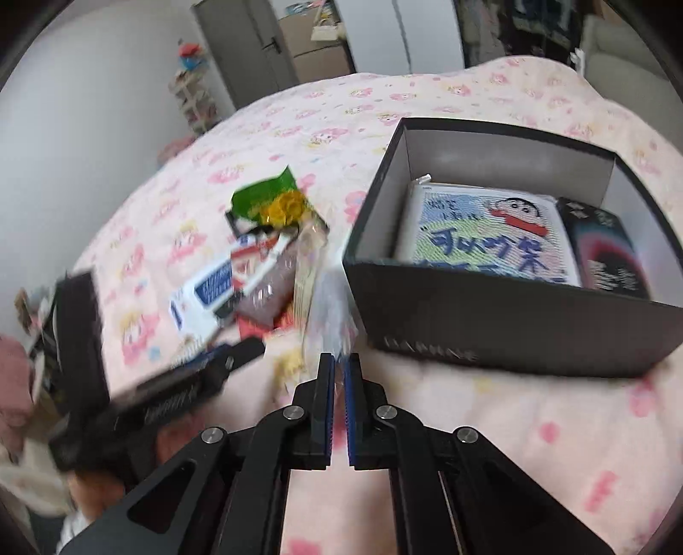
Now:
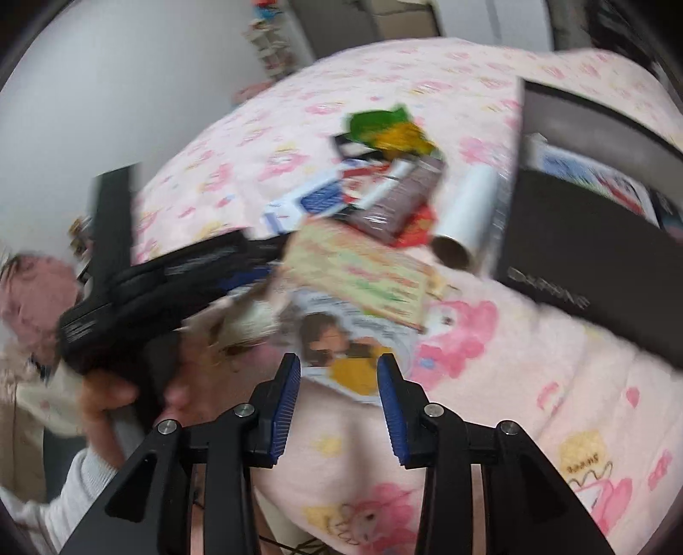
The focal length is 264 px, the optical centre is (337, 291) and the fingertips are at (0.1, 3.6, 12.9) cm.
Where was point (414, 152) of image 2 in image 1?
[295, 222]
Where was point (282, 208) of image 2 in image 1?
[184, 298]
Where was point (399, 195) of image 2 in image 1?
[275, 277]
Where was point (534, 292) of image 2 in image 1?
[415, 353]
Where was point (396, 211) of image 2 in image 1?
[273, 294]
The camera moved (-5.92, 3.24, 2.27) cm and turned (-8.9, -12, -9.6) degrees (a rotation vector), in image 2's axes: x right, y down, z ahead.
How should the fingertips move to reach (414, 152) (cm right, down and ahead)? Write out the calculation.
Match in image 1: (295, 222)
Lens distortion: too large to triangulate
Depth ≈ 25.9 cm
Right of the camera ≈ 8.7 cm
Down from the camera ≈ -15.8 cm
From the fingertips = (right, down, depth) − fingertips = (8.7, -15.8, 25.9) − (0.1, 3.6, 12.9) = (8.6, -19.4, 13.0) cm
Would the fingertips close on that exact spot? no
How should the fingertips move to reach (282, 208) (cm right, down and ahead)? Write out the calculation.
Match in image 1: (184, 298)
Lens distortion: too large to triangulate
Depth ≈ 28.7 cm
Right of the camera ≈ -6.3 cm
Down from the camera ≈ -9.5 cm
From the fingertips = (right, down, depth) − fingertips = (-6.3, -9.5, 28.7) − (0.1, 3.6, 12.9) = (-6.4, -13.1, 15.8) cm
Would the fingertips close on that exact spot? no
